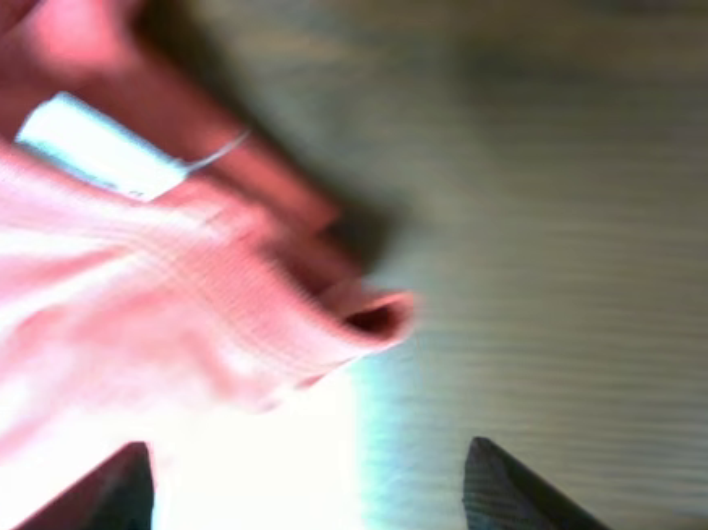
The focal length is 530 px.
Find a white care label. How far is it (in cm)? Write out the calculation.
Pixel: (70, 135)
Opposite edges: (31, 114), (172, 187)
Size in the image = √((172 − 31)² + (187 − 114)²) = 159 px
True size ≈ 4.3 cm
Distance = focal length × true size ÷ size in the image = 530 × 4.3 ÷ 159 = 14.3 cm
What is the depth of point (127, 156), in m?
0.148
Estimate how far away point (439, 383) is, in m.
0.183
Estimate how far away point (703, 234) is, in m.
0.160
